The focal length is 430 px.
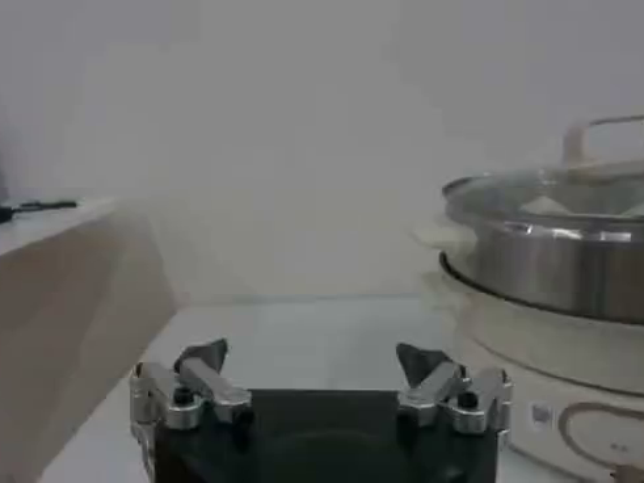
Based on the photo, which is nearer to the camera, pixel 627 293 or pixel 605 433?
pixel 627 293

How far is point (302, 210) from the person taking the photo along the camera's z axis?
71.2 cm

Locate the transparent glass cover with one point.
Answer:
(589, 194)

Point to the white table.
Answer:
[295,335]

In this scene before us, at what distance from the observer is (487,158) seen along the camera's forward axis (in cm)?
67.8

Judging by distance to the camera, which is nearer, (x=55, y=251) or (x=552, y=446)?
(x=552, y=446)

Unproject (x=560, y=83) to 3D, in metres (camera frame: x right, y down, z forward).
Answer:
(0.343, -0.228, 0.646)

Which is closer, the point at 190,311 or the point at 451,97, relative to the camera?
the point at 451,97

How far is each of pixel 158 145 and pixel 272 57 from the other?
23.3 cm

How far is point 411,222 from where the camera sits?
27.90 inches

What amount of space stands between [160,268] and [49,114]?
316 millimetres

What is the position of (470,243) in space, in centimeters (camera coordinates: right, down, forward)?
(12.4, 0.2, 37.2)

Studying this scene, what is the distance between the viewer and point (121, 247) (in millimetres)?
742

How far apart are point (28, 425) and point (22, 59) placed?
693mm

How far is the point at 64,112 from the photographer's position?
0.696 meters

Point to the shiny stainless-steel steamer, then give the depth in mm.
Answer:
(583, 271), 310 mm

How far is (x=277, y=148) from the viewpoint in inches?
27.22

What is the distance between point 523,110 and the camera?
0.659 metres

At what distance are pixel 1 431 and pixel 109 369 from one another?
290 millimetres

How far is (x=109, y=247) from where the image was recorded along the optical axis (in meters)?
0.743
